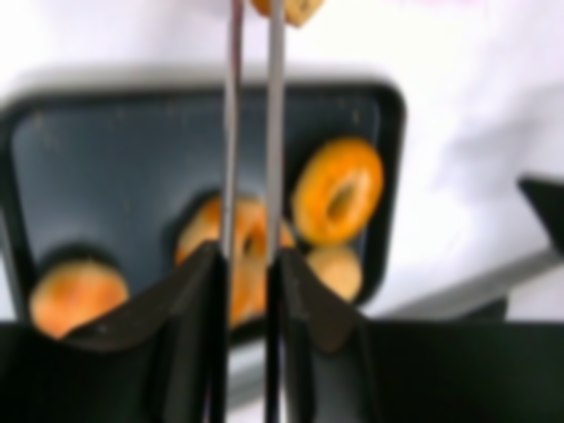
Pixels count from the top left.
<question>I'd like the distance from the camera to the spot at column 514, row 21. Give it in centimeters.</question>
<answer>47.5 centimetres</answer>
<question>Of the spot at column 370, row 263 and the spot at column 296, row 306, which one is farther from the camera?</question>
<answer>the spot at column 370, row 263</answer>
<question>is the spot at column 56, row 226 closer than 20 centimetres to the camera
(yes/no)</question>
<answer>no</answer>
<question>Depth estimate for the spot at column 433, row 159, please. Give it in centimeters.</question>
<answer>48.3 centimetres</answer>
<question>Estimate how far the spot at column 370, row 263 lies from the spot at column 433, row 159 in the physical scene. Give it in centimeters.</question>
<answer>13.3 centimetres</answer>
